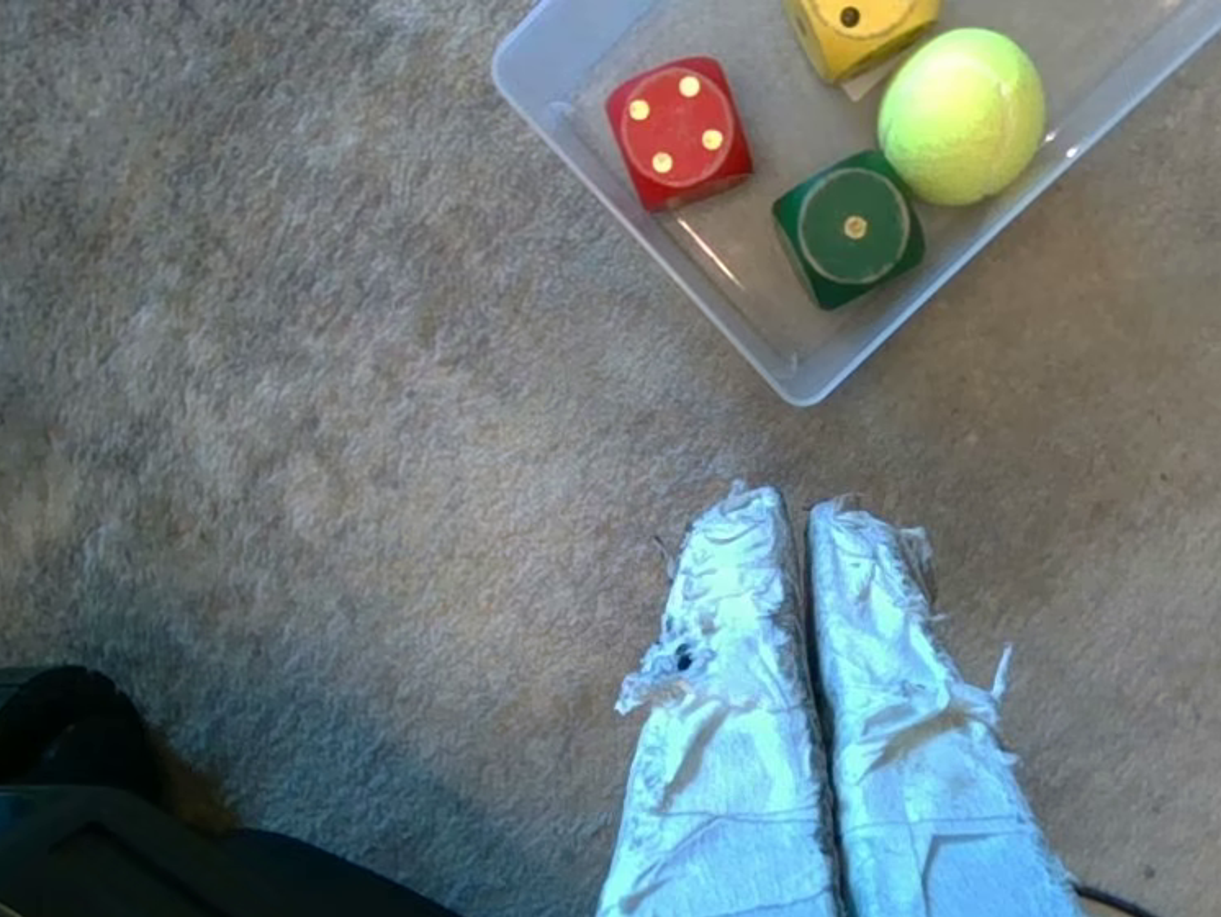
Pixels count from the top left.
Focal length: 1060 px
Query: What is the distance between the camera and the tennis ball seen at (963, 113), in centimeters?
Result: 40.2 cm
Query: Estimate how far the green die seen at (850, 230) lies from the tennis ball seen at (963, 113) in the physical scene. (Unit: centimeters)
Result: 5.9 cm
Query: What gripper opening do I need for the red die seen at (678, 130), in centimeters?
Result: 4.9 cm
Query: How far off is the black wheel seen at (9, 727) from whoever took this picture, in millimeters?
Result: 438 mm
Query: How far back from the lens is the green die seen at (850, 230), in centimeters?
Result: 42.1 cm
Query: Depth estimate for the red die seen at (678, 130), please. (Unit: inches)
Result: 16.3 in
